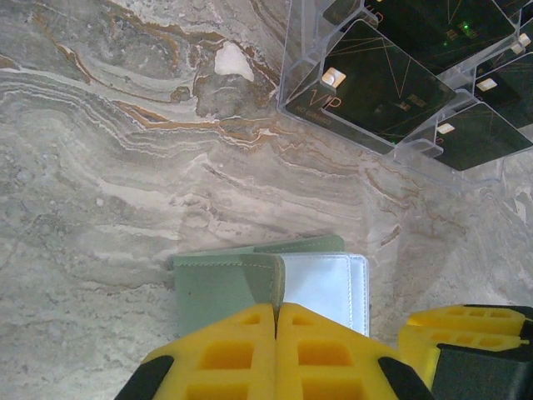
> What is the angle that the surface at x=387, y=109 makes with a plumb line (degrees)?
34°
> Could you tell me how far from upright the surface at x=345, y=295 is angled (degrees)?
65°
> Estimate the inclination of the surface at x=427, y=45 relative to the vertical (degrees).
8°
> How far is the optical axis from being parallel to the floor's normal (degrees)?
34°
